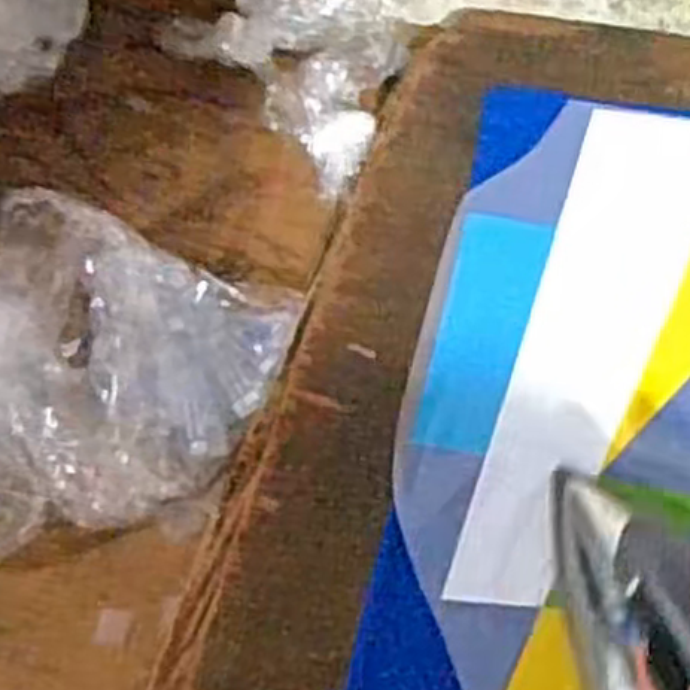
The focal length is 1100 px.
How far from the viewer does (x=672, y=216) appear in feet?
2.226

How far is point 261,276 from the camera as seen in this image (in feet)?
2.454

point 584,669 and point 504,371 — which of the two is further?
point 504,371

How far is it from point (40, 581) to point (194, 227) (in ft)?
0.863

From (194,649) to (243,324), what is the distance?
0.209 metres

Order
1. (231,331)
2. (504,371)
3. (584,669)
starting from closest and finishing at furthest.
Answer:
(584,669), (504,371), (231,331)

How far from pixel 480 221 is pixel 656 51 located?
0.191 metres

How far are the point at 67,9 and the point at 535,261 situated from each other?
1.408 ft

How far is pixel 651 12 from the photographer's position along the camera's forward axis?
0.763 meters

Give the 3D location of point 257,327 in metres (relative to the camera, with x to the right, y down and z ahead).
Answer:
(-0.056, -0.012, 0.719)

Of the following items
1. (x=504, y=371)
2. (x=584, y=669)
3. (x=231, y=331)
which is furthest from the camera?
(x=231, y=331)

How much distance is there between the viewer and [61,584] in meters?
0.669

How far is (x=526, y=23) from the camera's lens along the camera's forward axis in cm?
79.2

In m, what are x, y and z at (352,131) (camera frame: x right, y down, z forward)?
(0.006, -0.145, 0.748)

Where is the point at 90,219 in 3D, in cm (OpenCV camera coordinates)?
(-16.8, -8.3, 73.9)

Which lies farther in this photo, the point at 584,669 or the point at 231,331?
the point at 231,331

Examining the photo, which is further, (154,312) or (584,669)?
(154,312)

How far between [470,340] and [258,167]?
229 millimetres

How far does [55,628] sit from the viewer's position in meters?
0.662

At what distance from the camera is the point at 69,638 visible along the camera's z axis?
0.660 metres

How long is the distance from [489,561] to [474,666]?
5.8 centimetres

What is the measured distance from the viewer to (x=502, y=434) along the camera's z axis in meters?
0.638

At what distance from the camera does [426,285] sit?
27.06 inches
